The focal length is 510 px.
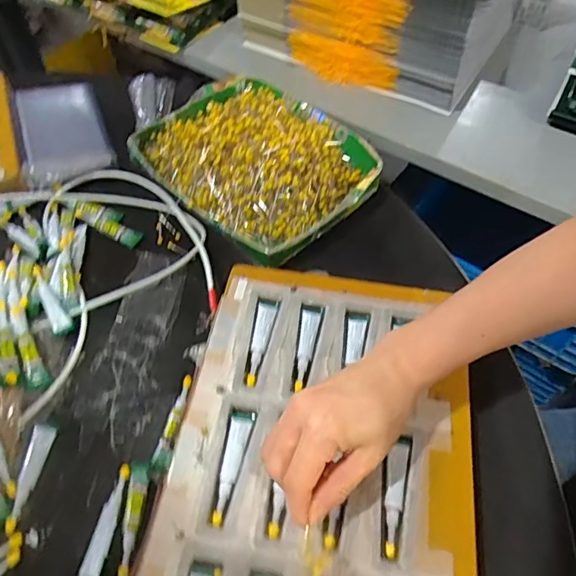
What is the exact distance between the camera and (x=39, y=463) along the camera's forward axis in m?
0.419

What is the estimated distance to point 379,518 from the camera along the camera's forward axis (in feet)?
1.198

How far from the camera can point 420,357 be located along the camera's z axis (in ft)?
1.126

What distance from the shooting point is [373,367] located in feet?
1.118

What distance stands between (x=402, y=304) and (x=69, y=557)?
1.118 ft

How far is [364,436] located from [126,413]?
0.762 ft

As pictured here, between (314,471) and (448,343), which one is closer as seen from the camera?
(314,471)

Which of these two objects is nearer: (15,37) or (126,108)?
(126,108)

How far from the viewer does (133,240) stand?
56.0cm

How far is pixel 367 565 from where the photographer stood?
0.348 m

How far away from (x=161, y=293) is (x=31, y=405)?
0.155 m

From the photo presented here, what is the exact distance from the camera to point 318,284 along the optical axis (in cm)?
48.6

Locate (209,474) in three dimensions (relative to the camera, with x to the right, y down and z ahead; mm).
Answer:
(-59, 140, 382)

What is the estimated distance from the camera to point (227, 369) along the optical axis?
0.432 metres

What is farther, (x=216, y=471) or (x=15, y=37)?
(x=15, y=37)

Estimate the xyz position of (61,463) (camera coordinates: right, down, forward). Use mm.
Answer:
(-188, 145, 421)

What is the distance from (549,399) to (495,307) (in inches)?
28.71

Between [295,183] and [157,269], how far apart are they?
0.182 m

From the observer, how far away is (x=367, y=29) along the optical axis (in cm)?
66.8

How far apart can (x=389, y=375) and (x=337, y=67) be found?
526 mm

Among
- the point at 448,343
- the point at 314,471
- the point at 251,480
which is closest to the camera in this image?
the point at 314,471

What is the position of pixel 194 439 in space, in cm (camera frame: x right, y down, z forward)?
(-7.3, 11.9, 39.7)

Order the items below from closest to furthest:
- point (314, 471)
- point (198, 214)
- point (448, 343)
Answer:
point (314, 471)
point (448, 343)
point (198, 214)
